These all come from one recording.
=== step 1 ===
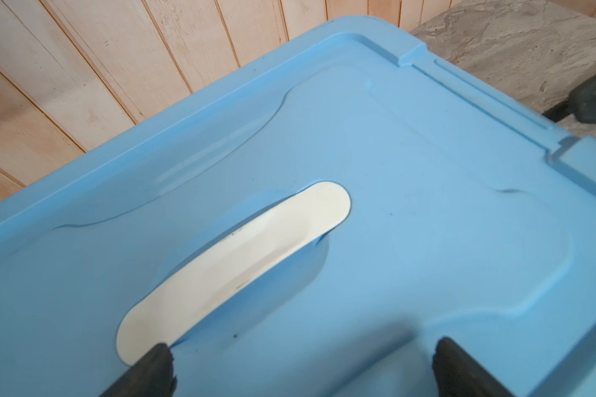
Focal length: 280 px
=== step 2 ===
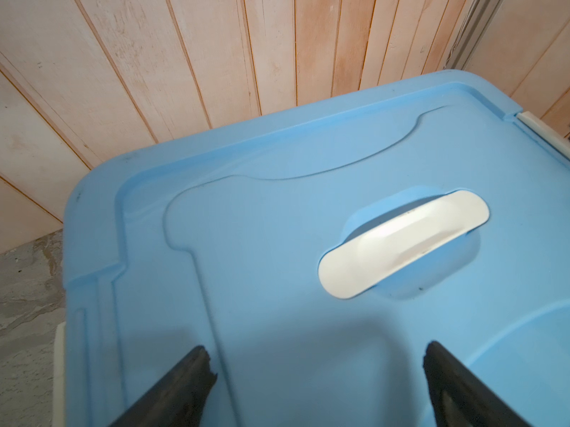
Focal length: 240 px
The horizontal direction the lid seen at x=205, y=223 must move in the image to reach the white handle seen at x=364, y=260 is right.
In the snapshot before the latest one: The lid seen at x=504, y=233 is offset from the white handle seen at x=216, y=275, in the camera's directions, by 12.1 cm right, 1.7 cm up and 0.5 cm back.
